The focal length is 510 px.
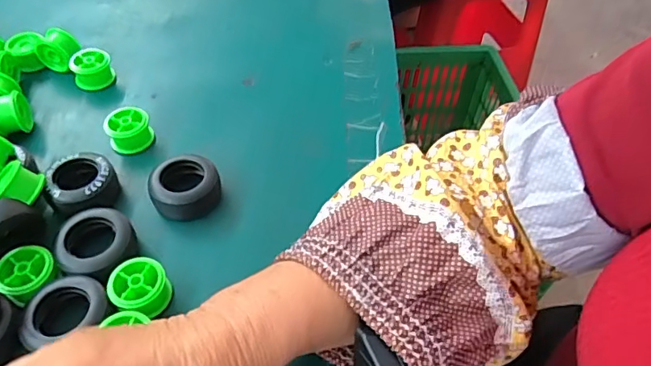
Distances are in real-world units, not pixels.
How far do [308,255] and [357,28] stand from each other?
0.327 m

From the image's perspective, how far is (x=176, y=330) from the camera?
9.16 inches

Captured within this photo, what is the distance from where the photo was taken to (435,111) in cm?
108.1

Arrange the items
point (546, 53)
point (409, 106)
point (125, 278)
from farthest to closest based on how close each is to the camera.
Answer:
point (546, 53) > point (409, 106) > point (125, 278)

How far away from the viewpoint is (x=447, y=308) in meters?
0.262

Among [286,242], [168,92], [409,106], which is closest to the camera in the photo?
[286,242]

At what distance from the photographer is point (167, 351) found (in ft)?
0.712

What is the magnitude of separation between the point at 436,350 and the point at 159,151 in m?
0.278

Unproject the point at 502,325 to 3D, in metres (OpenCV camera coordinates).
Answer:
(0.095, 0.076, 0.272)

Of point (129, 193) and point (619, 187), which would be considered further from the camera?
point (129, 193)

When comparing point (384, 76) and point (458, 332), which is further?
point (384, 76)

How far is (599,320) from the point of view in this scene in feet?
0.779

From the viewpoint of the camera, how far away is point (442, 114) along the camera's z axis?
1090 mm

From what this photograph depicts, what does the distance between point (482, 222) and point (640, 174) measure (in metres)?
0.081

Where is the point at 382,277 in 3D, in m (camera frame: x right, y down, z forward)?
(0.029, 0.048, 0.259)

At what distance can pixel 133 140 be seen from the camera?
15.85 inches

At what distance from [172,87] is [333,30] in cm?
17.7

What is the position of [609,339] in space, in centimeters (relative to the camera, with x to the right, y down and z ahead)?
(12.7, 7.0, 22.6)

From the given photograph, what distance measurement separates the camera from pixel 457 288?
0.261 meters

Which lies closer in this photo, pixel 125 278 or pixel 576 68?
pixel 125 278

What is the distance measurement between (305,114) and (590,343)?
283 mm

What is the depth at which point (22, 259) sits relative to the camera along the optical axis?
1.039ft

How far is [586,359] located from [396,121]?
0.803 ft
